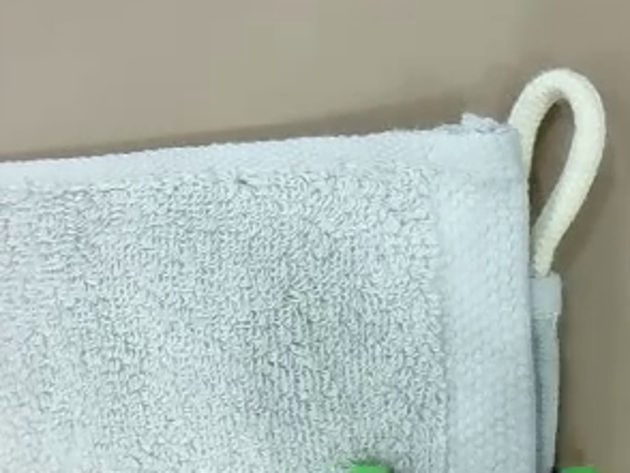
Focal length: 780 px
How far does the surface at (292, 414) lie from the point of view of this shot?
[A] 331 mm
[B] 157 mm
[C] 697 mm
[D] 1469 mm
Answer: [B]
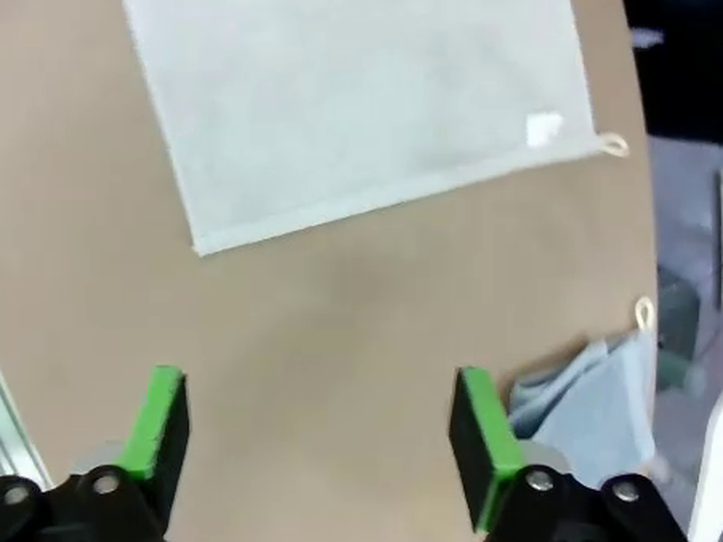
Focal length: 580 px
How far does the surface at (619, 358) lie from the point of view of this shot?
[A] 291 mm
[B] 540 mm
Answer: [B]
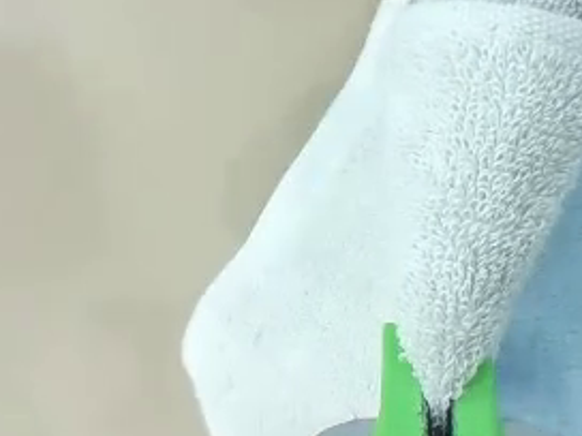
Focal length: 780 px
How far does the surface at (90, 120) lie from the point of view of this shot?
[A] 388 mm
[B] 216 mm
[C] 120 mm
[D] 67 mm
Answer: [A]
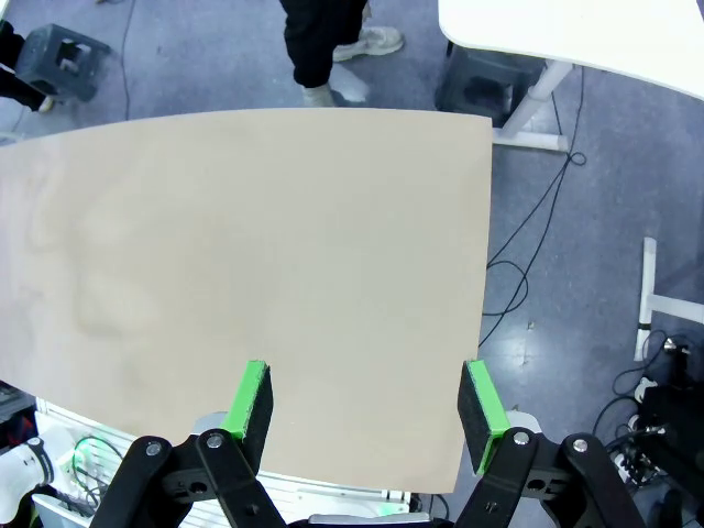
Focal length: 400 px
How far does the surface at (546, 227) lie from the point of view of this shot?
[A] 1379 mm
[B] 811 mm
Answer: [A]
